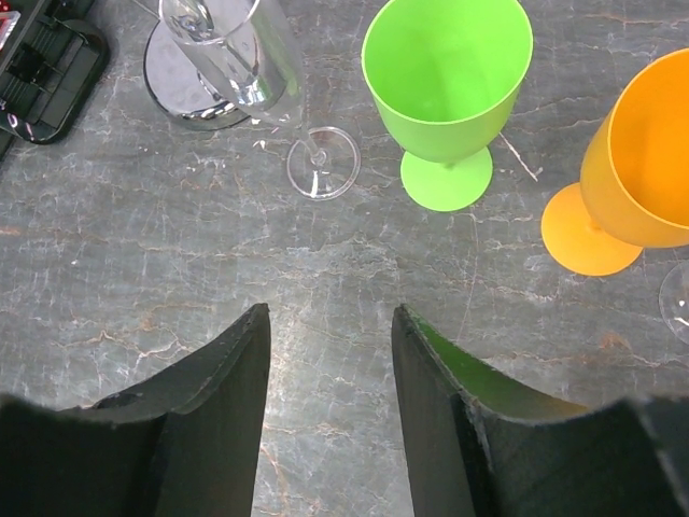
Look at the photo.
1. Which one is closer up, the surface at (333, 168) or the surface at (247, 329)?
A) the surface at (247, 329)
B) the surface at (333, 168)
A
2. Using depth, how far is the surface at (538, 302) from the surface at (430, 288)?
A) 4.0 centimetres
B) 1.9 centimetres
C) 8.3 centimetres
C
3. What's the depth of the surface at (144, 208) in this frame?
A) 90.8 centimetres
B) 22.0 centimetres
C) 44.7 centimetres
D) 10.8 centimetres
C
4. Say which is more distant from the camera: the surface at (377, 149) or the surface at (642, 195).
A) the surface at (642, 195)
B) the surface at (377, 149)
B
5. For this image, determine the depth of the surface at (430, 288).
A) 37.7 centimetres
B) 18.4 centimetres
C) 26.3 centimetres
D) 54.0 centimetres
A
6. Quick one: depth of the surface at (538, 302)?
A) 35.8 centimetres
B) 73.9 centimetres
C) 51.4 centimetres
A
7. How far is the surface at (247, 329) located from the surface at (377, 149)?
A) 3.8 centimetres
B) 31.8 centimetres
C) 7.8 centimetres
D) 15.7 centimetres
B
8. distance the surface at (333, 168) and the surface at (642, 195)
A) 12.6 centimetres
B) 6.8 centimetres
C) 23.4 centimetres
C
